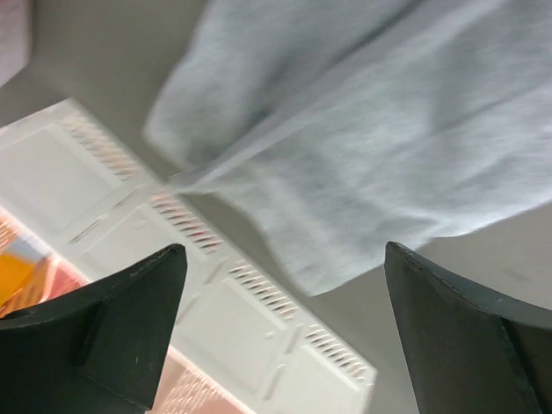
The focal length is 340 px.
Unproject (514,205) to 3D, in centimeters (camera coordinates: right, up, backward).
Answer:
(11.0, 0.1, -15.6)

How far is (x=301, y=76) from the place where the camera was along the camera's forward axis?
16.4 centimetres

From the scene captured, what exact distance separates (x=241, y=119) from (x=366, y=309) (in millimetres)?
161

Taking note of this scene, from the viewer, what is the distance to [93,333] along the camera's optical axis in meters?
0.080

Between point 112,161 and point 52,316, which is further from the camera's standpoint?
point 112,161

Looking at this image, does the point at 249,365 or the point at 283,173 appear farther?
the point at 249,365

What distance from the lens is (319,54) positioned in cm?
15.4

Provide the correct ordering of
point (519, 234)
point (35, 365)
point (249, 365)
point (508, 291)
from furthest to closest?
1. point (249, 365)
2. point (508, 291)
3. point (519, 234)
4. point (35, 365)

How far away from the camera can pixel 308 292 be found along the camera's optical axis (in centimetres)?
26.9

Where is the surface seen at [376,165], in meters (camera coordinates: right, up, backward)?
(0.052, 0.021, -0.175)

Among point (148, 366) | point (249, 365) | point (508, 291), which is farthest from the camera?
point (249, 365)

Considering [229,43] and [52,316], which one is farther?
[229,43]

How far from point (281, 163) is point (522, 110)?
11.7 centimetres

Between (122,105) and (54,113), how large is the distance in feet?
0.169

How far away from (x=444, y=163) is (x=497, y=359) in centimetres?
10.9

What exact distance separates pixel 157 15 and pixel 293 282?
0.651ft

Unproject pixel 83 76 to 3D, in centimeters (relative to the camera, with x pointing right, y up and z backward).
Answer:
(-13.0, 8.8, -23.1)

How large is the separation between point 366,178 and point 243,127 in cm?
7.5

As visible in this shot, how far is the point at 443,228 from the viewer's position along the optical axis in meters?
0.180

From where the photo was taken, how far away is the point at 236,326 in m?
0.242

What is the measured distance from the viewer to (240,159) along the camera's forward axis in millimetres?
213

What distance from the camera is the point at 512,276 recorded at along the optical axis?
17.9cm

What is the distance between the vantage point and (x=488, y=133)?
142 mm
